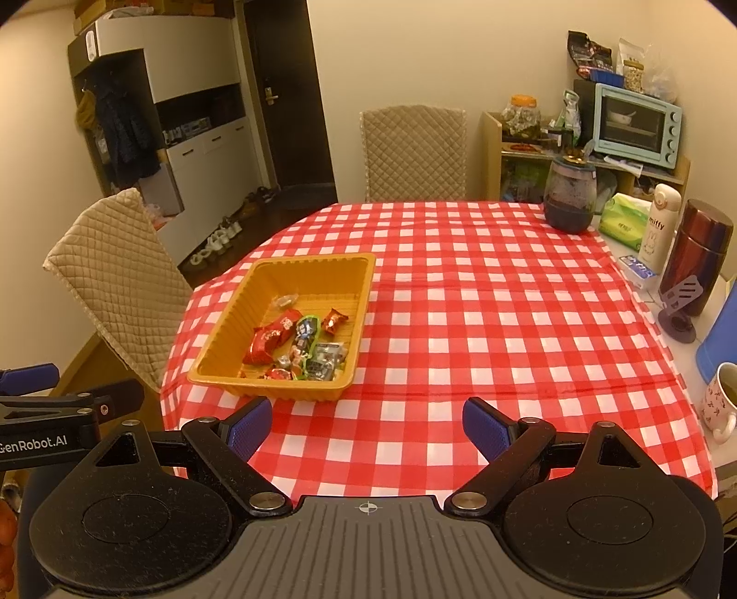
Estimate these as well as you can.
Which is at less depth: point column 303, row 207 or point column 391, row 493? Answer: point column 391, row 493
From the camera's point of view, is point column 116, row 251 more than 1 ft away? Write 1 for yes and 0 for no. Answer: 1
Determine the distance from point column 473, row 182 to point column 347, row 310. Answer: 4.1 ft
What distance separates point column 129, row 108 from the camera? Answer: 5.2 ft
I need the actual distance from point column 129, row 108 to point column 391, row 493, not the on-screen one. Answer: 8.5 ft
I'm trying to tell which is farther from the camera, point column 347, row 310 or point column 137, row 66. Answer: point column 137, row 66
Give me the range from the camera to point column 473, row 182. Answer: 4.9 ft
